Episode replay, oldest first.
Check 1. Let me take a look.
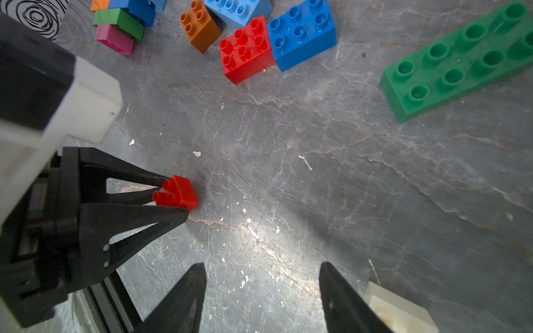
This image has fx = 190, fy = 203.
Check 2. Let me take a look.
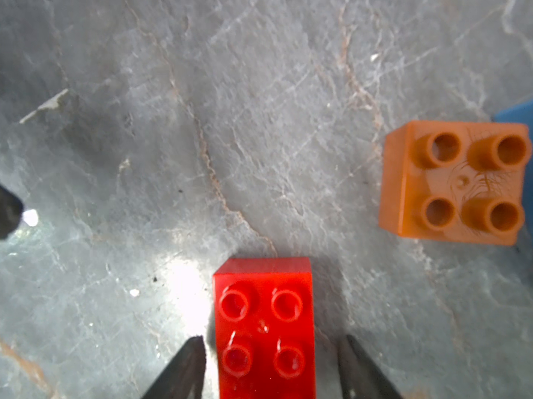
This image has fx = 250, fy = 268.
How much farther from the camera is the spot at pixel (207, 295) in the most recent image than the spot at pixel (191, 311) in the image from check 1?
0.9 in
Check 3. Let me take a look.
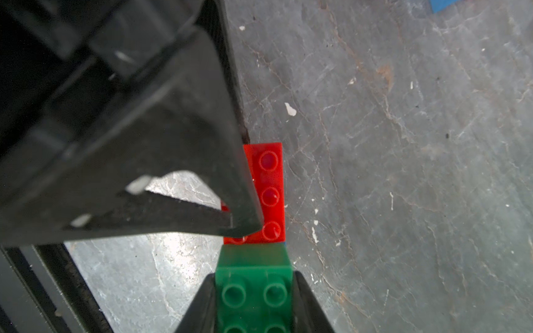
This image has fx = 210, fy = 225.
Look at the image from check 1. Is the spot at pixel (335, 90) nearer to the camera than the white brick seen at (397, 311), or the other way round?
the white brick seen at (397, 311)
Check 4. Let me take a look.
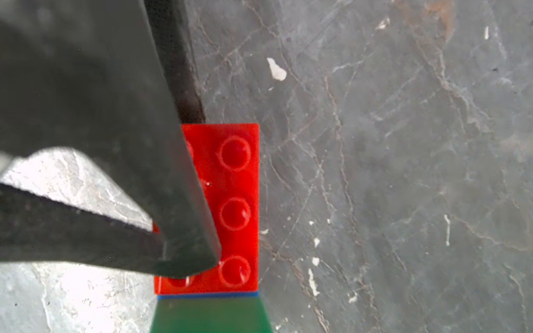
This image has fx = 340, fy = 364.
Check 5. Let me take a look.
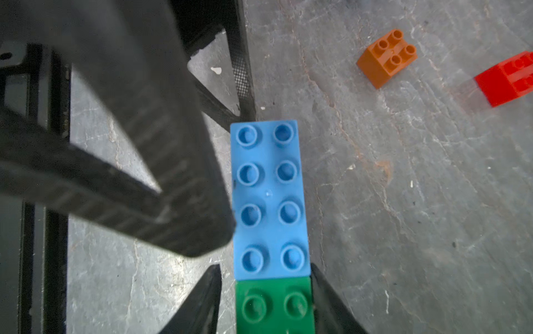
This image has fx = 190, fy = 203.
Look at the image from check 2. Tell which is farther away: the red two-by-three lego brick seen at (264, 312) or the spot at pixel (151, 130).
the spot at pixel (151, 130)
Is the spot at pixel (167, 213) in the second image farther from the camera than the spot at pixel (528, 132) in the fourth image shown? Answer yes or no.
no
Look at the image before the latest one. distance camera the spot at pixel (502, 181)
7.8 in
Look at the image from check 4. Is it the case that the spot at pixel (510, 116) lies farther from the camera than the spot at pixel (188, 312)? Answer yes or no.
yes
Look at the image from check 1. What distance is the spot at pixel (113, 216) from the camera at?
4.8 in
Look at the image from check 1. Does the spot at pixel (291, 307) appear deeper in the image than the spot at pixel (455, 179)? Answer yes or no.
yes
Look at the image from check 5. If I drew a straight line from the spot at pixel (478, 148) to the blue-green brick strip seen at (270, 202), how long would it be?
8.3 in
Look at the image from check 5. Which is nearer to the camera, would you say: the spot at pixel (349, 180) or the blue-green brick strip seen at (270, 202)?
the blue-green brick strip seen at (270, 202)
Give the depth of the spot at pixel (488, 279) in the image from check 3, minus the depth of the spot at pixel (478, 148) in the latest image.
2.1 in
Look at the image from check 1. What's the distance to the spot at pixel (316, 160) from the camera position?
5.8 in
